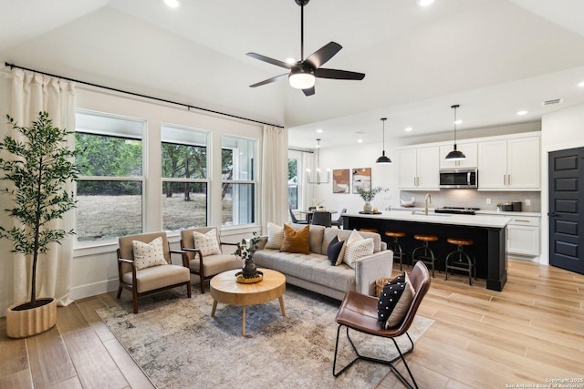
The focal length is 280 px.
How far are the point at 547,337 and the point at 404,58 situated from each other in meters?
3.87

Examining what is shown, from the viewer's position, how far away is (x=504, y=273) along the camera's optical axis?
416 centimetres

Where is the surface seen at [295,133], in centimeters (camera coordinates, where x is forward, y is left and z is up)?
(723, -8, 160)

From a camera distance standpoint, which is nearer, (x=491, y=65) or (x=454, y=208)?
(x=491, y=65)

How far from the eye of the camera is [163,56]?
4.28 meters

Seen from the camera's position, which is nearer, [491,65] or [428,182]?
[491,65]

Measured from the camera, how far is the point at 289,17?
11.7 feet

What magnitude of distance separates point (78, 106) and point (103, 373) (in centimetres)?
328

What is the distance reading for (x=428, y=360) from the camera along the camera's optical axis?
2334 mm

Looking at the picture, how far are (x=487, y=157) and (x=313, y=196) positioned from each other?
5314 mm

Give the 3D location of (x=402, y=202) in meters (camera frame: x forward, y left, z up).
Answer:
(7.54, -3.03, -0.22)

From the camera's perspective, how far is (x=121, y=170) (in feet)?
13.6

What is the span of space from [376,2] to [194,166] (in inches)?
146

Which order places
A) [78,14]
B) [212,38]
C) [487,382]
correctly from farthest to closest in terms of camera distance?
[212,38]
[78,14]
[487,382]

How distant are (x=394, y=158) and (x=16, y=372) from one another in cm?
807

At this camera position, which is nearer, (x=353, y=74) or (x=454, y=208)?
(x=353, y=74)

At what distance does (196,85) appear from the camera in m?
4.79

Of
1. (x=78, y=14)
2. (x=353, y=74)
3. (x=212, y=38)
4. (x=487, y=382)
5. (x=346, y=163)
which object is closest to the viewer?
(x=487, y=382)

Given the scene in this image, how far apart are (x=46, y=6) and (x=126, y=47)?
119 centimetres

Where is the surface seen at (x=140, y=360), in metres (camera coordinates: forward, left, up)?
(2.35, 1.29, -1.41)

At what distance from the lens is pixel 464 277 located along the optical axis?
4516 mm

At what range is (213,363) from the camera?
90.6 inches

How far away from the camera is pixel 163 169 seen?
459 cm
